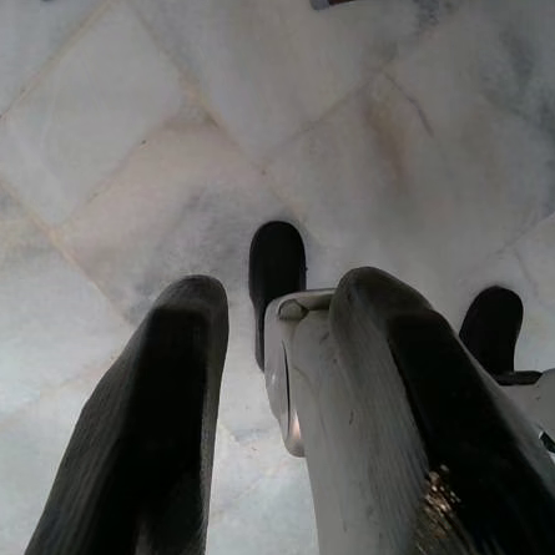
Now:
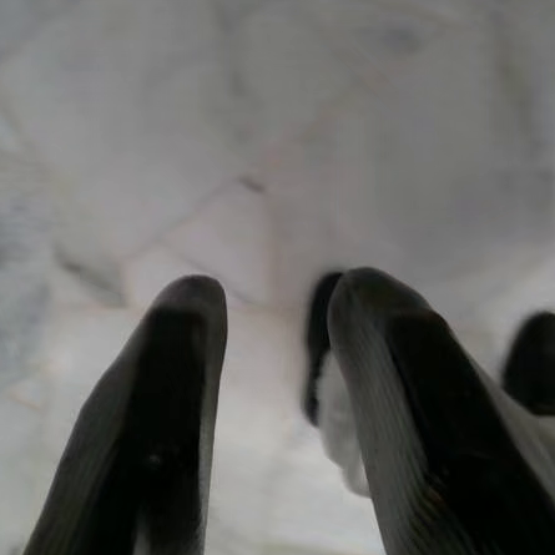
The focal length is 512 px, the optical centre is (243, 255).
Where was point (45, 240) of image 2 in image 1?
out of view
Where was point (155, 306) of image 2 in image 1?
on the gripper
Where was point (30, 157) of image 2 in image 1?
out of view
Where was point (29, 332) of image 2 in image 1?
out of view
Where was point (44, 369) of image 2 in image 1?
out of view
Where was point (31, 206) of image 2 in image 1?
out of view
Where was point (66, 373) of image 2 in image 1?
out of view
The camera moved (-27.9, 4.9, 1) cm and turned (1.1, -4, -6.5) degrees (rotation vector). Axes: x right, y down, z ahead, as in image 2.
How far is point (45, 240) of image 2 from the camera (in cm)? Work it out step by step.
In image 1: out of view, so can't triangulate
Depth by eye ≈ 68.6 cm
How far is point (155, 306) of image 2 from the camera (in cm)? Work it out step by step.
In image 1: it moves with the camera, so can't triangulate
Depth by eye ≈ 8.0 cm
